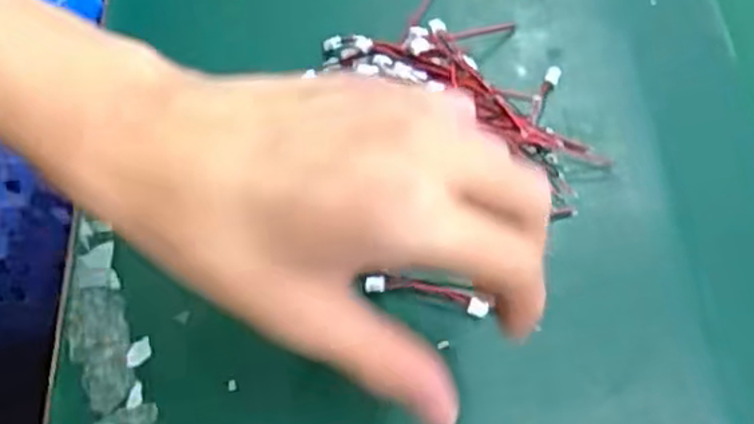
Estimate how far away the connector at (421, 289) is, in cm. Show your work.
Edge pixels: (363, 280), (491, 307)
Real size ~ 5.2 cm
Apparent size = sqrt((491 - 363)**2 + (307 - 280)**2) = 131 px
Focal length ~ 860 px
Distance = focal length * real size / apparent size = 860 * 5.2 / 131 = 34.1 cm
